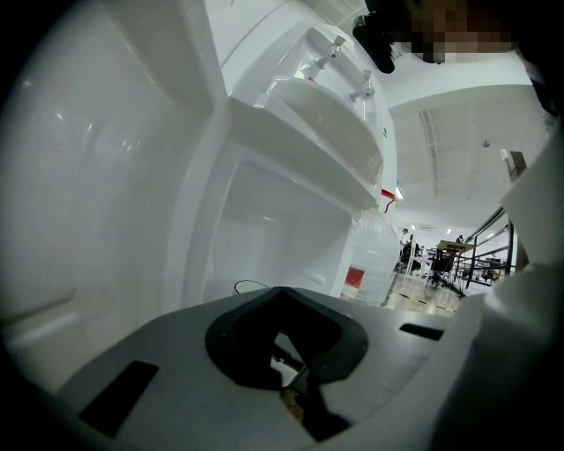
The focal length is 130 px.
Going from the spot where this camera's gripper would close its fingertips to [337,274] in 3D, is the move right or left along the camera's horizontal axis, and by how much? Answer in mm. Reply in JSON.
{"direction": "right", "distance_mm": 104}

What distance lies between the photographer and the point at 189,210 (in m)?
0.098

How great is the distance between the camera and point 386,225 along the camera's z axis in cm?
36.8

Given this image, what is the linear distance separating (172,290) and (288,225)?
297 mm

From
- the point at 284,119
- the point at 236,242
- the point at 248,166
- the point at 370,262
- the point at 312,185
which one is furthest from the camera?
the point at 370,262

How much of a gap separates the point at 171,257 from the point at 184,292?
5.1 centimetres

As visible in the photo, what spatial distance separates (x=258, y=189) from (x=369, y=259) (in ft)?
1.201

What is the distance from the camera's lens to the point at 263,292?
9.6 cm

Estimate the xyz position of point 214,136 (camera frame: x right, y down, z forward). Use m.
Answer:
(-0.054, -0.073, 0.092)

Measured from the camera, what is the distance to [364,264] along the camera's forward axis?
348 millimetres

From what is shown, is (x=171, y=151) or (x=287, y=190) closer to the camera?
(x=171, y=151)

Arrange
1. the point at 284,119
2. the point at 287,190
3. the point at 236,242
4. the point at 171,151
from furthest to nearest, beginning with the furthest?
the point at 236,242 → the point at 287,190 → the point at 284,119 → the point at 171,151

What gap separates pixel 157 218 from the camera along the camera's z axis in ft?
0.230

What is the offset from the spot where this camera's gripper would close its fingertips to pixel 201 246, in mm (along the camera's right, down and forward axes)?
(-85, -32, 9)

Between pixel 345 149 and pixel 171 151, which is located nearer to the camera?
pixel 171 151

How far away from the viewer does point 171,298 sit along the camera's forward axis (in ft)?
0.287

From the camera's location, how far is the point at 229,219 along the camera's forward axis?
10.97 inches

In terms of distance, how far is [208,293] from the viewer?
0.266m

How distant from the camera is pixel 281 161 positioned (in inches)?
6.03

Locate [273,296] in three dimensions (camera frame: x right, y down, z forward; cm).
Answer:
(-0.5, 5.3, 9.0)

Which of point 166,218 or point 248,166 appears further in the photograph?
point 248,166

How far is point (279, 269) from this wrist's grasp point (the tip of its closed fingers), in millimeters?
257

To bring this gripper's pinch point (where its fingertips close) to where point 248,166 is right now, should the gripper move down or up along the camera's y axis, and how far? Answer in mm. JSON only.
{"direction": "up", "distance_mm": 117}

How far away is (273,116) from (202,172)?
0.260 feet

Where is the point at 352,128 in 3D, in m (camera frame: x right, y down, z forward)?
(0.082, -0.110, 0.122)

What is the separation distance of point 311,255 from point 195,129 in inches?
11.63
